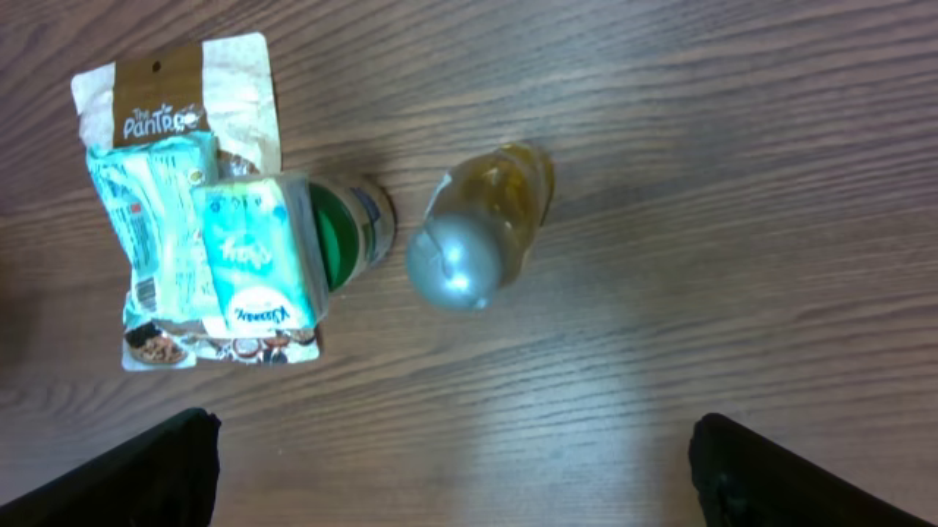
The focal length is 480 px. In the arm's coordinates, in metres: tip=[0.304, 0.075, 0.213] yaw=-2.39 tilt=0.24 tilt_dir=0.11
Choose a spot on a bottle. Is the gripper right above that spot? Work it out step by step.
Bottle: pixel (471, 243)
Spot straight below the gripper: (535, 220)
Gap right in the image ≈ -0.010 m
Gap up in the image ≈ 0.024 m, after correcting for the viewing angle (in raw pixels, the point is below the landing spot)
Image right, in the arm's axes = (cos(yaw), sin(yaw)) = (cos(-2.39), sin(-2.39)) = (-0.731, -0.683)
Image up, in the arm's axes = (-sin(yaw), cos(yaw)) = (0.683, -0.731)
Move = gap right * image right + gap up * image up = -0.010 * (-0.731, -0.683) + 0.024 * (0.683, -0.731) = (0.024, -0.011) m
Goal = tip + move = (0.304, 0.075) + (0.024, -0.011) = (0.328, 0.064) m
Distance to move = sqrt(0.024^2 + (-0.011)^2) = 0.026 m
Lined up (within 0.02 m)? 0.026 >= 0.02, so no
